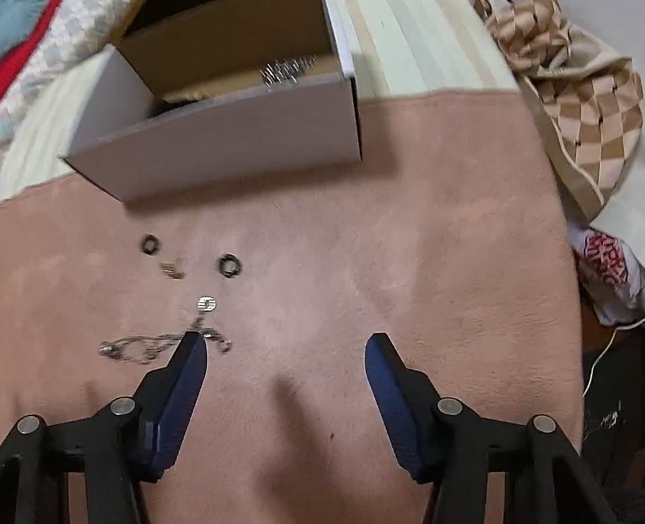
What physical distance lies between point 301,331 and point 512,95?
0.727ft

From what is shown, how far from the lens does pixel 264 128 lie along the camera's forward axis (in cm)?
16.6

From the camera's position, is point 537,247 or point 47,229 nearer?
point 537,247

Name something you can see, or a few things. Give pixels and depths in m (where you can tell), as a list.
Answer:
- silver chain (156,347)
- pink cloth (398,236): 0.183 m
- white box (232,153): 0.183 m

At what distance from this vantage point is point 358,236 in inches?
7.34

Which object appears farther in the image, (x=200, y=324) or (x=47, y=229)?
(x=47, y=229)

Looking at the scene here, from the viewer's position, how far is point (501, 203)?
0.18 meters

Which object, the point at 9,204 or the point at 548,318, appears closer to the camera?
the point at 548,318

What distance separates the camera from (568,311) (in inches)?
6.06

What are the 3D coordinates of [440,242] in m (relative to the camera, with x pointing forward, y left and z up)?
(0.178, -0.065, 0.010)

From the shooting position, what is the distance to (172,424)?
74 millimetres

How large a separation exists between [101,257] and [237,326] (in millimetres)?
125

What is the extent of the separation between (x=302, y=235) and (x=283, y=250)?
0.01 metres

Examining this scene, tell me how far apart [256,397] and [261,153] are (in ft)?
0.44

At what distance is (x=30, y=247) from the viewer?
0.759 feet

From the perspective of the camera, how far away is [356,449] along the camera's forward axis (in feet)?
0.49

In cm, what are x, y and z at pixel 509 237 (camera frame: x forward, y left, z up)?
(17.3, -10.7, 1.3)

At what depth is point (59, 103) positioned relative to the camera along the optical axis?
30.3 cm
